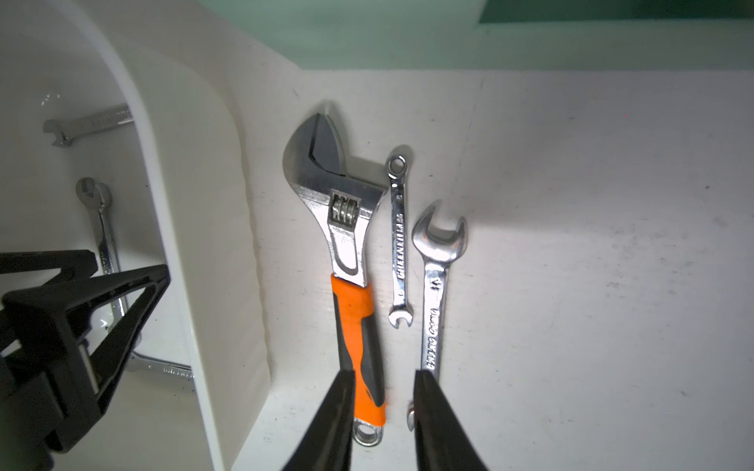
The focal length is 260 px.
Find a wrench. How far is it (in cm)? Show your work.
Position in the image: (396, 165)
Edge pixels: (397, 154), (400, 318)
Size in pixels = √((400 − 397)² + (318 − 154)²) = 164 px
Physical size ≈ 9.1 cm
Depth = focal length × physical size ÷ size in pixels = 260 × 9.1 ÷ 164 = 14.4 cm
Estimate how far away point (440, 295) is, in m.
0.152
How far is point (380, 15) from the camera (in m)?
0.078
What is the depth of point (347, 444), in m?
0.078
